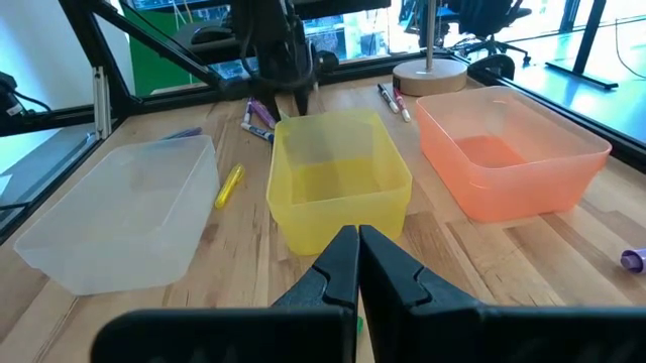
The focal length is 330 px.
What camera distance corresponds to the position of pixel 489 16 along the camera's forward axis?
9.571ft

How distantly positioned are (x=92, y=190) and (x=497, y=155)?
0.478 metres

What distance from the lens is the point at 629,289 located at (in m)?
0.242

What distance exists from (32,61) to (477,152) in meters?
2.460

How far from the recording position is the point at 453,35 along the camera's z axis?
324.0 centimetres

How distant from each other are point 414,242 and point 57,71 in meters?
2.560

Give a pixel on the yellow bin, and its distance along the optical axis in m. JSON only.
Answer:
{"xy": [335, 182], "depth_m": 0.407}

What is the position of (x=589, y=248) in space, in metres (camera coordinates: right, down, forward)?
(0.224, 0.056, 0.277)

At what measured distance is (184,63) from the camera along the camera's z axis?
0.675 m

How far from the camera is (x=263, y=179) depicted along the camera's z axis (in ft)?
1.410

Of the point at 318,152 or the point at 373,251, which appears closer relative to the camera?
the point at 373,251

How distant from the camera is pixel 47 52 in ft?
6.409

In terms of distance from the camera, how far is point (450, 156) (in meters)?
0.334

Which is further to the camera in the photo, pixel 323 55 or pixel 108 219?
pixel 323 55

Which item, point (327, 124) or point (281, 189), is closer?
point (281, 189)

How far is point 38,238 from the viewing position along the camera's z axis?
0.932ft

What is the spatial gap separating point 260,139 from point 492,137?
0.346m

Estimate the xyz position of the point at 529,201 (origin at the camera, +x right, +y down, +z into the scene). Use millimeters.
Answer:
(186, 17, 301)
